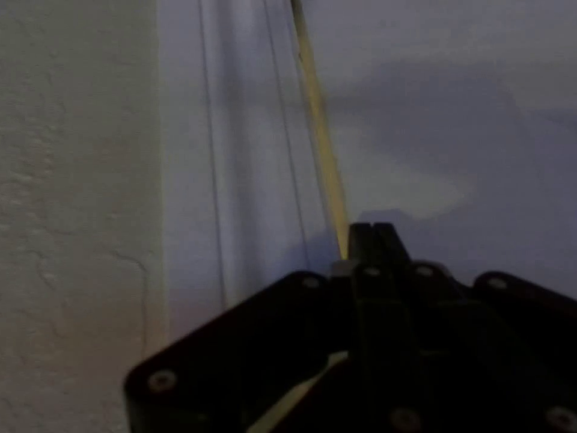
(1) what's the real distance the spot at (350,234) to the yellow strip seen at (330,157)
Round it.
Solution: 5 cm.
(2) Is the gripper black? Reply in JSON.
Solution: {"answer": "yes"}
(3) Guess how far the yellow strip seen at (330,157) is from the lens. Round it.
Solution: 20 cm.
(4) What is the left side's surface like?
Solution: It is a rough, bumpy, greyish surface, like a textured wall.
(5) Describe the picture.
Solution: A black robot gripper with visible screws points toward a pale, shadowed surface with a thin yellowish strip and dark lines, beside a rough, textured area on the left.
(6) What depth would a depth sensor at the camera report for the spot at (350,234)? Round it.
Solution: 17 cm.
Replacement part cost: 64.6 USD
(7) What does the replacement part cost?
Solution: The replacement part costs 64.6 USD.
